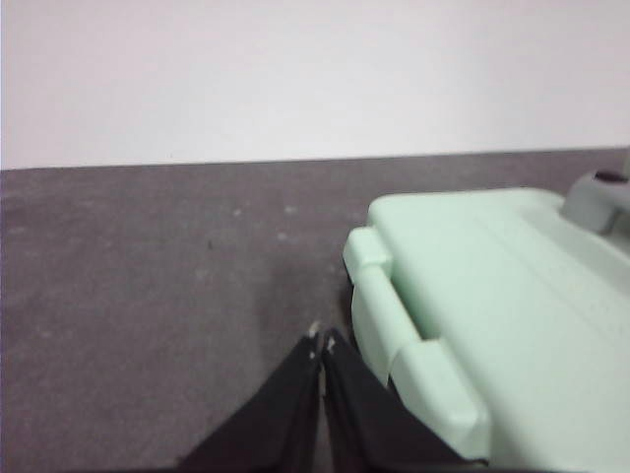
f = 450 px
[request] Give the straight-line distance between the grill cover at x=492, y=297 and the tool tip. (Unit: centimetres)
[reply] Estimated at 13.7 centimetres.
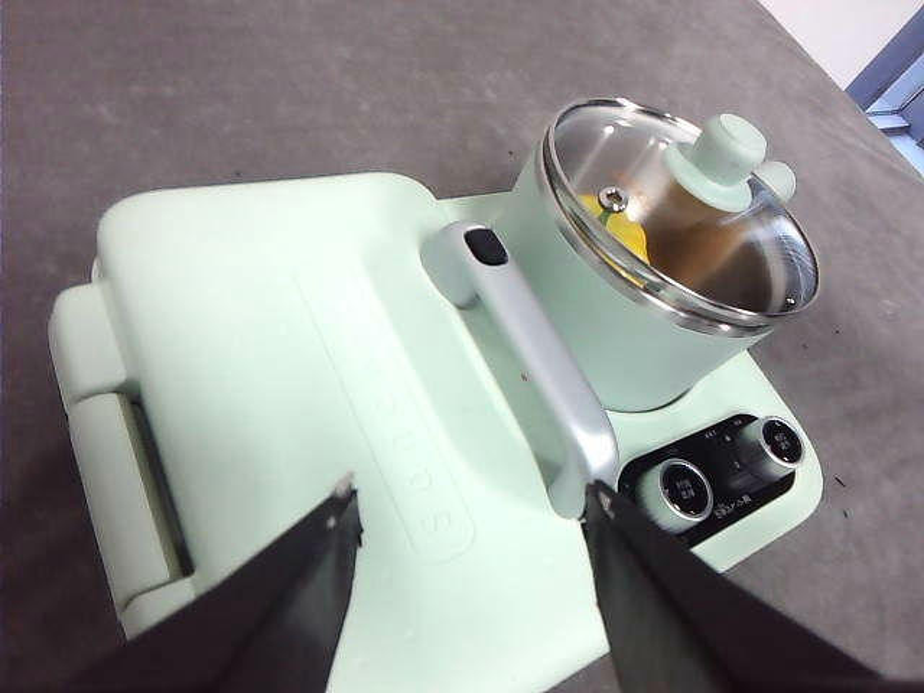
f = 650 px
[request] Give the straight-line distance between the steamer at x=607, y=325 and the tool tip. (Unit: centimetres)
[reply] Estimated at 19.5 centimetres.
